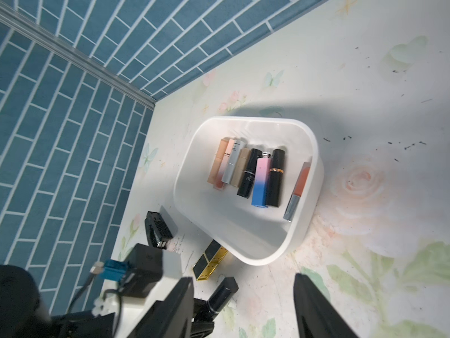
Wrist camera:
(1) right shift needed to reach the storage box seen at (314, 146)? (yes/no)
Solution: yes
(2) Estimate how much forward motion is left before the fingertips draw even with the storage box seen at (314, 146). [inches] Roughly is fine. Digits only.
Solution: 5
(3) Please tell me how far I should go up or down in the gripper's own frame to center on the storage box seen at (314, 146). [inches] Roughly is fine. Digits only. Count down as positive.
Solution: -1
